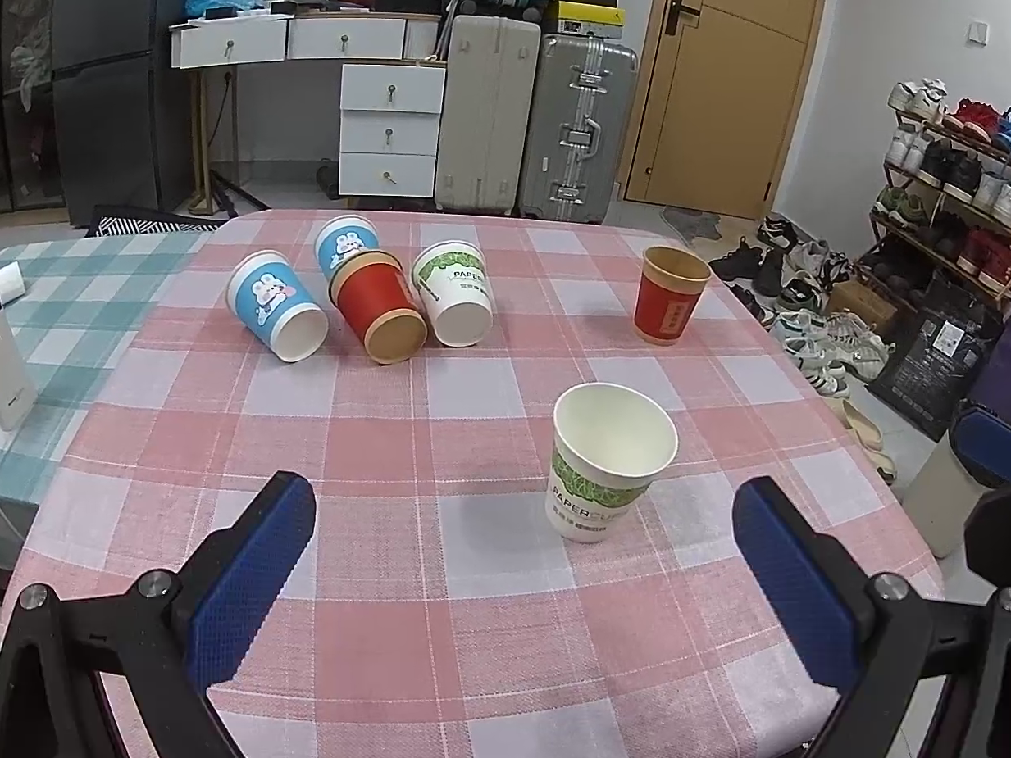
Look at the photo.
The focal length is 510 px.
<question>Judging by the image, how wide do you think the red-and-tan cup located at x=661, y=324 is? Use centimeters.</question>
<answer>6.1 centimeters</answer>
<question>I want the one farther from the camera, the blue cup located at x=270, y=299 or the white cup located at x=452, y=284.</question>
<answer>the white cup</answer>
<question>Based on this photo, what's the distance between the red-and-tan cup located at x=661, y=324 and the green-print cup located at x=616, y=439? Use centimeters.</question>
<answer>21.9 centimeters</answer>
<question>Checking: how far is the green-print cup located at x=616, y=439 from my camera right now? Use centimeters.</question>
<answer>31.5 centimeters</answer>
